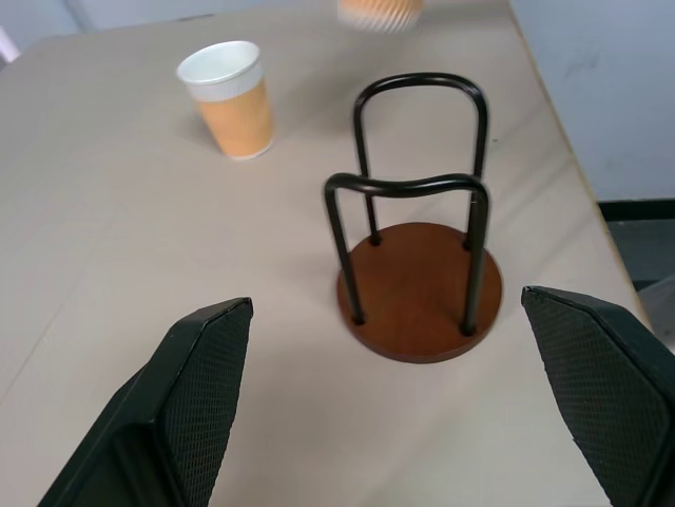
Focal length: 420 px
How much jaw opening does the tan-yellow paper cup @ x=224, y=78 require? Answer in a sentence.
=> The tan-yellow paper cup @ x=224, y=78 has a width of 6.0 centimeters.
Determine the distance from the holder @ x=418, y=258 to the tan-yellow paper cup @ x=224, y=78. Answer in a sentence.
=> The direct distance between the holder @ x=418, y=258 and the tan-yellow paper cup @ x=224, y=78 works out to 20.9 centimeters.
